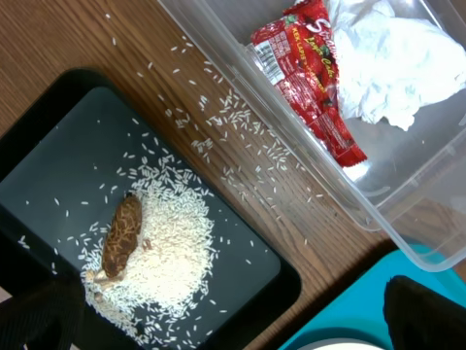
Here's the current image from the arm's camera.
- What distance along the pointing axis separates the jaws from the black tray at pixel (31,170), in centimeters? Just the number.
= 18.5
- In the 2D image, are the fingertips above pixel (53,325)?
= yes
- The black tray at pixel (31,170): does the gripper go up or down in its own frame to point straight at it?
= down
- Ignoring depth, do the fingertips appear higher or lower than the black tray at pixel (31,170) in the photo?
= lower
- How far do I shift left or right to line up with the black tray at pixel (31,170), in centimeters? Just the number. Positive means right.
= -18.4
